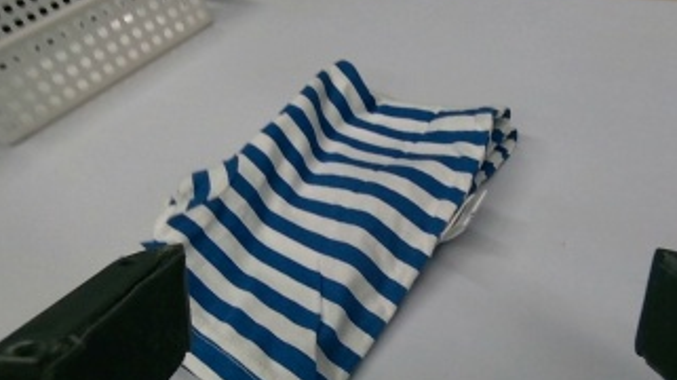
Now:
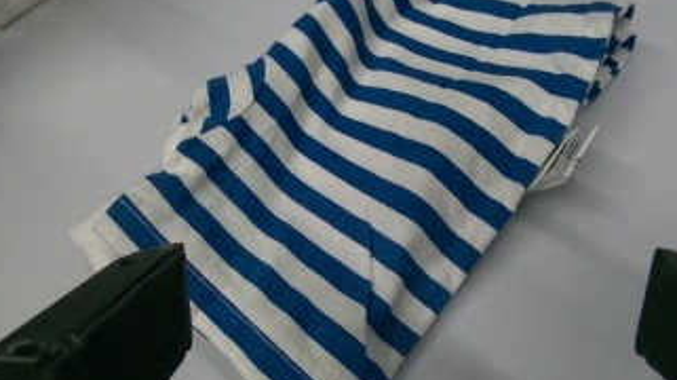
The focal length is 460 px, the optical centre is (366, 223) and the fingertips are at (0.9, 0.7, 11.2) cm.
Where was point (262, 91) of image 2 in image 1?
[236, 179]
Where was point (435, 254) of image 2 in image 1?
[371, 292]
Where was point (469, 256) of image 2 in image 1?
[398, 291]
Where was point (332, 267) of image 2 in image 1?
[289, 306]
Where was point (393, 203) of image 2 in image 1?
[338, 255]
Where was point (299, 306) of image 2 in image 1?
[263, 336]
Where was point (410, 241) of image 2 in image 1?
[351, 282]
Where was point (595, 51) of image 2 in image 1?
[482, 140]
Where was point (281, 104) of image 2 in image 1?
[251, 188]
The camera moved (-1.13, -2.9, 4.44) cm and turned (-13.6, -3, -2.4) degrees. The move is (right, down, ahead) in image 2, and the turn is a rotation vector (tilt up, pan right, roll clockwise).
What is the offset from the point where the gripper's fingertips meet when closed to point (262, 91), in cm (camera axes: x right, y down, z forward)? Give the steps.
Same point in image 1: (236, 179)
Lens distortion: small
Corrected for the turn = (236, 179) rotated by (13.6, 3, 2.4) degrees = (260, 60)
Disparity in y = 60 - 91 = -31 px
Pixels from centre = 60 - 223 = -163 px
Depth = (focal length × move down - pixels from centre × move ahead) / disparity = (460 × (-2.9) - (-163) × 4.44) / (-31) = (-1334 - (-723.72)) / (-31) = -610.28 / (-31) = 19.7 cm
Right of the camera = (x - centre x) × depth / focal length = (262 - 366) × 19.7 / 460 = -4.5 cm
Down from the camera = (y - centre y) × depth / focal length = (91 - 223) × 19.7 / 460 = -5.7 cm
From the fingertips = (right, down, depth) - fingertips = (-4.5, -5.7, 19.7) - (0.9, 0.7, 11.2) = (-5.4, -6.4, 8.5) cm
Between the fingers? no
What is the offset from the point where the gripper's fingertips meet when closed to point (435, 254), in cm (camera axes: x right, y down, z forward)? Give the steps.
Same point in image 1: (371, 292)
Lens distortion: small
Corrected for the turn = (371, 292) rotated by (13.6, 3, 2.4) degrees = (395, 183)
Disparity in y = 183 - 254 = -71 px
Pixels from centre = 183 - 223 = -40 px
Depth = (focal length × move down - pixels from centre × move ahead) / disparity = (460 × (-2.9) - (-40) × 4.44) / (-71) = (-1334 - (-177.6)) / (-71) = -1156.4 / (-71) = 16.3 cm
Right of the camera = (x - centre x) × depth / focal length = (435 - 366) × 16.3 / 460 = 2.4 cm
Down from the camera = (y - centre y) × depth / focal length = (254 - 223) × 16.3 / 460 = 1.1 cm
From the fingertips = (right, down, depth) - fingertips = (2.4, 1.1, 16.3) - (0.9, 0.7, 11.2) = (1.5, 0.4, 5.1) cm
Between the fingers? no
